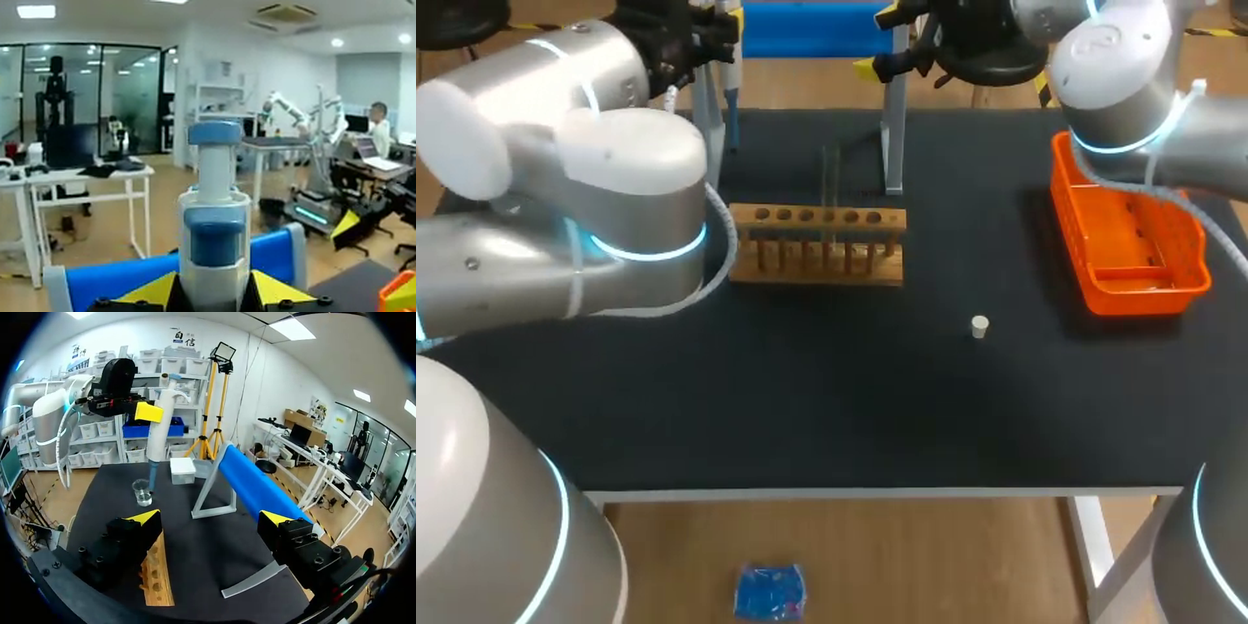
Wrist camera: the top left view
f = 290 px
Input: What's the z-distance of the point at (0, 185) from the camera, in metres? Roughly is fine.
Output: approx. 1.32 m
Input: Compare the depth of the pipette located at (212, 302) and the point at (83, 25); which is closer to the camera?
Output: the pipette located at (212, 302)
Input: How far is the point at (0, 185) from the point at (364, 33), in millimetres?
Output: approx. 4985 mm
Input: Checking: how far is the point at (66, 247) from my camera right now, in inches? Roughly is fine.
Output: approx. 85 in
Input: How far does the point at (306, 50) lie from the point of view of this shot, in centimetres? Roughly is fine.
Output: approx. 574 cm
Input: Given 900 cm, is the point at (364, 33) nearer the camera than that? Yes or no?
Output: yes
